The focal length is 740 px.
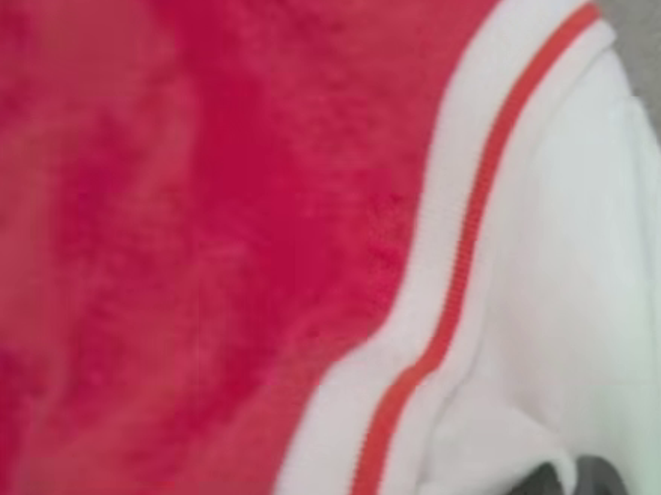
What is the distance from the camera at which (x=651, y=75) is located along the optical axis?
186mm

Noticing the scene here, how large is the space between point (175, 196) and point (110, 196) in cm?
1.0

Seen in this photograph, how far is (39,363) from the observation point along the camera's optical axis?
0.131m

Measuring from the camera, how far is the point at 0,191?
0.147 m

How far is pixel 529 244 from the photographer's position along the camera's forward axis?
124 mm

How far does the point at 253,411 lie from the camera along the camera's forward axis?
122 mm

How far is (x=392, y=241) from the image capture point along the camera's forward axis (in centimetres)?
13.5

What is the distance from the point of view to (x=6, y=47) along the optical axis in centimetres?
16.3

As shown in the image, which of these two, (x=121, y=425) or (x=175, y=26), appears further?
(x=175, y=26)

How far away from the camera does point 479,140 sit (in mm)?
135

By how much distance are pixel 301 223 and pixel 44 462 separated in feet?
0.179

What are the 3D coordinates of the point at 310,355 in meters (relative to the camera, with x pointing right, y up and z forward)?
(-0.003, -0.018, 0.127)

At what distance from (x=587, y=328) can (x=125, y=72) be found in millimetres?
99

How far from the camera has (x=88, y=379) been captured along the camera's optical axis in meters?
0.128

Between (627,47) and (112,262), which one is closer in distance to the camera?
(112,262)

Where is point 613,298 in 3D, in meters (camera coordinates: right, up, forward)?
(0.044, -0.008, 0.114)

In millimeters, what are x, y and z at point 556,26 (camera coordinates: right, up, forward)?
(40, 41, 136)

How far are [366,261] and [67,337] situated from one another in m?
0.048

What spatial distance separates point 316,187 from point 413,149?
19 mm

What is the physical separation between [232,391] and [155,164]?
0.046 metres
